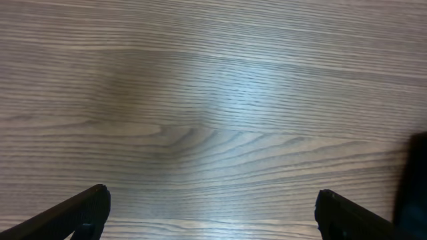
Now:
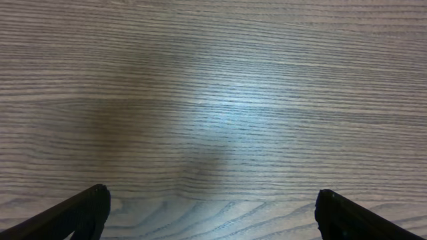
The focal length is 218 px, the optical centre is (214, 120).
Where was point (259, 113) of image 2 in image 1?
[264, 67]
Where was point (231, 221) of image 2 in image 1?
[239, 146]
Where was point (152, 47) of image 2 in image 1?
[185, 12]
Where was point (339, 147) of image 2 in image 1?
[323, 96]
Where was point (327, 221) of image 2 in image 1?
on the gripper
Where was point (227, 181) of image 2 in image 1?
[237, 116]
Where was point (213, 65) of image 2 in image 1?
[230, 27]
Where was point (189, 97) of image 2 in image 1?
[211, 51]
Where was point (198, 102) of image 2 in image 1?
[218, 56]
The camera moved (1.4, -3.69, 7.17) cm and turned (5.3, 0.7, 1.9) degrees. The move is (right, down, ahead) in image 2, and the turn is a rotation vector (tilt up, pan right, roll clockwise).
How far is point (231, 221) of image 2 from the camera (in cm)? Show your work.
Same point in image 1: (239, 146)
Lens distortion: small
Without the rotation = (239, 146) rotated by (-5.3, -0.7, -1.9) degrees = (238, 166)
Disparity in y = 166 - 221 = -55 px
Pixels from centre = 166 - 120 = 46 px
Depth = (focal length * move down - pixels from centre * move ahead) / disparity = (218 * (-3.69) - 46 * 7.17) / (-55) = (-804.42 - 329.82) / (-55) = -1134.24 / (-55) = 20.6 cm
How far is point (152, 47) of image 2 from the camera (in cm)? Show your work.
Same point in image 1: (185, 12)
Lens distortion: small
Without the rotation = (185, 12) rotated by (-5.3, -0.7, -1.9) degrees = (180, 37)
Disparity in x = 180 - 152 = 28 px
Pixels from centre = 180 - 214 = -34 px
Depth = (focal length * move right - pixels from centre * move ahead) / disparity = (218 * 1.4 - (-34) * 7.17) / 28 = (305.2 - (-243.78)) / 28 = 548.98 / 28 = 19.6 cm
